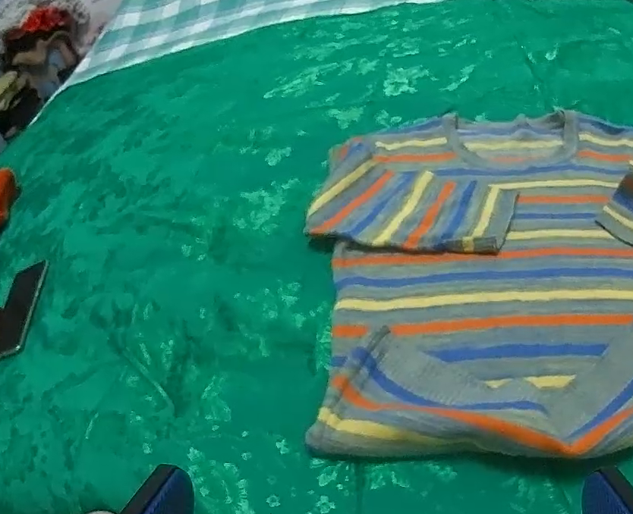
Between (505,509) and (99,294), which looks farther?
(99,294)

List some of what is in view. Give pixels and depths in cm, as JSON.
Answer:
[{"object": "shiny green bedspread", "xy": [179, 228], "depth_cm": 53.6}, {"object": "dark phones", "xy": [4, 322], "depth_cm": 52.2}]

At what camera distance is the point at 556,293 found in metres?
0.344

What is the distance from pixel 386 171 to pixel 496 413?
0.319 m

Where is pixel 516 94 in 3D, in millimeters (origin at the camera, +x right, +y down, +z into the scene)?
(268, -238, 585)

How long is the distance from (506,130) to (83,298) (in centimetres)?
53.6

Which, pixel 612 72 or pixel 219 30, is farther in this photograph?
pixel 219 30

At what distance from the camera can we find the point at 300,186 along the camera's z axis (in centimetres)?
53.6

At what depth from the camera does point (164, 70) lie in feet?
3.603

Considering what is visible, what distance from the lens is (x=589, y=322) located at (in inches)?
12.52

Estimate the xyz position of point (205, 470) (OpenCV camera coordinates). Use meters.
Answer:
(-0.086, 0.152, 0.310)

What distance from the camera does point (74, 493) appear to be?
30.9 cm

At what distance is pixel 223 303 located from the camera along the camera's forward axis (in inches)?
16.94

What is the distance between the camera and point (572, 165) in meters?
0.451

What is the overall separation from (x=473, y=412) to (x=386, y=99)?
1.657 ft

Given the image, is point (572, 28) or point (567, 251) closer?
point (567, 251)

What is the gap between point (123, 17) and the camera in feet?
4.964

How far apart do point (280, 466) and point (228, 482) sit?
0.041m
